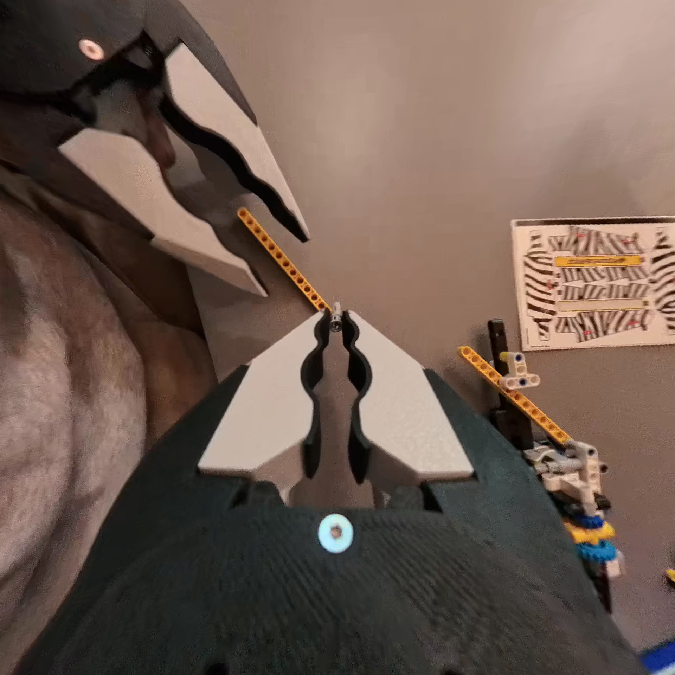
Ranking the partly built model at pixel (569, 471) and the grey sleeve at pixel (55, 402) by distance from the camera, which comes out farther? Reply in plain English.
In terms of distance to the camera, between the partly built model at pixel (569, 471) and the grey sleeve at pixel (55, 402) the larger belongs to the partly built model.

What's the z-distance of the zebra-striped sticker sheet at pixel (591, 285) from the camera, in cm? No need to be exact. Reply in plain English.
Looking through the camera, the zebra-striped sticker sheet at pixel (591, 285) is about 23 centimetres away.

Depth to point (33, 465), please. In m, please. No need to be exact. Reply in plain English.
In this image, the depth of point (33, 465) is roughly 0.14 metres.

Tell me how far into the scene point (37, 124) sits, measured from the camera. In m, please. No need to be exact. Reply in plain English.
Point (37, 124) is at a depth of 0.10 metres.

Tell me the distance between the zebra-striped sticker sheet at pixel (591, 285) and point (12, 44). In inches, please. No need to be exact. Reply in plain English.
The distance of the zebra-striped sticker sheet at pixel (591, 285) from point (12, 44) is about 14 inches.

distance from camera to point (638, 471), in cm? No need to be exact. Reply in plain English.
From the lens, point (638, 471) is about 23 centimetres away.

